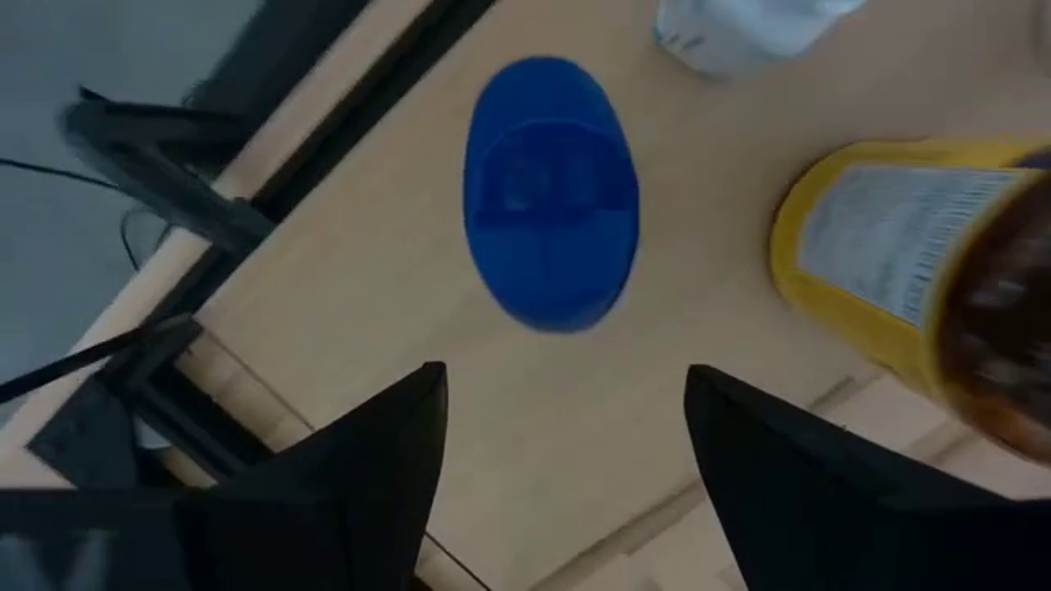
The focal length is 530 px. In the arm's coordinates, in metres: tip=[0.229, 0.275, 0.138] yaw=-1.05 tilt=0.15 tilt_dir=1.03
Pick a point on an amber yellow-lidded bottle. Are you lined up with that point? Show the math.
Amber yellow-lidded bottle: pixel (920, 247)
Spot straight below the gripper: (576, 292)
Error right in the image ≈ 0.077 m
Error up in the image ≈ 0.028 m
Image right, in the arm's axes = (cos(yaw), sin(yaw)) = (cos(-1.05), sin(-1.05)) = (0.498, -0.867)
Image up, in the arm's axes = (-sin(yaw), cos(yaw)) = (0.867, 0.498)
Move = error right * image right + error up * image up = 0.077 * (0.498, -0.867) + 0.028 * (0.867, 0.498) = (0.063, -0.053) m
Target = tip + move = (0.229, 0.275) + (0.063, -0.053) = (0.292, 0.222) m
Length of the move = sqrt(0.063^2 + (-0.053)^2) = 0.082 m
Lined up (within 0.02 m)? 0.082 >= 0.02, so no
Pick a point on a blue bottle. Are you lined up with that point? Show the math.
Blue bottle: pixel (550, 187)
Spot straight below the gripper: (576, 292)
Error right in the image ≈ -0.005 m
Error up in the image ≈ 0.041 m
Image right, in the arm's axes = (cos(yaw), sin(yaw)) = (cos(-1.05), sin(-1.05)) = (0.498, -0.867)
Image up, in the arm's axes = (-sin(yaw), cos(yaw)) = (0.867, 0.498)
Move = error right * image right + error up * image up = -0.005 * (0.498, -0.867) + 0.041 * (0.867, 0.498) = (0.033, 0.025) m
Target = tip + move = (0.229, 0.275) + (0.033, 0.025) = (0.262, 0.300) m
Length of the move = sqrt(0.033^2 + 0.025^2) = 0.041 m
Lined up (within 0.02 m)? 0.041 >= 0.02, so no
